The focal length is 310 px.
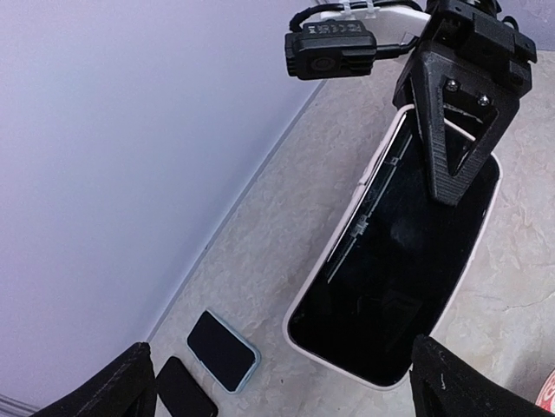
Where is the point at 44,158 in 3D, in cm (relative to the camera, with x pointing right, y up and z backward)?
(-38.0, 8.2, -39.3)

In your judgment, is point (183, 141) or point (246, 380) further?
point (183, 141)

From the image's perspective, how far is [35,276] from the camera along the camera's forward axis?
0.41 metres

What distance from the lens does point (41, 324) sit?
16.66 inches

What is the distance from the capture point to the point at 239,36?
1.887ft

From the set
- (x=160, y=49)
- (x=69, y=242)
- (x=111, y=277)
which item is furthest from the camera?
(x=111, y=277)

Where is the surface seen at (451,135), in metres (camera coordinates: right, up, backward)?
(0.097, 0.041, -0.149)

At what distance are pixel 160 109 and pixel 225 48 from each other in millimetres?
190

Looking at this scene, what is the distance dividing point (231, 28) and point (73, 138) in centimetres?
38.2

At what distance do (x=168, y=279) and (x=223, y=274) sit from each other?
0.15 meters

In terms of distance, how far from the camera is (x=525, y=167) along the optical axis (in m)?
0.31

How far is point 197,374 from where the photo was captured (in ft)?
1.42

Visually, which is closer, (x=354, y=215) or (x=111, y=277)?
(x=354, y=215)

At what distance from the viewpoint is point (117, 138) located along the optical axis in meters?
0.47

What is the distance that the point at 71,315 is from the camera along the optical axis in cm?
46.4

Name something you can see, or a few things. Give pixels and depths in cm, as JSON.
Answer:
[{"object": "blue case", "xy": [222, 349], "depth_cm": 41.9}, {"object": "pale pink phone case", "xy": [304, 303], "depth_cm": 14.6}, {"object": "dark phone", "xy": [183, 391], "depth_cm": 41.2}]

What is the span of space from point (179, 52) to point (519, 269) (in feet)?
2.06

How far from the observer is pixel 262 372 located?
0.38 metres
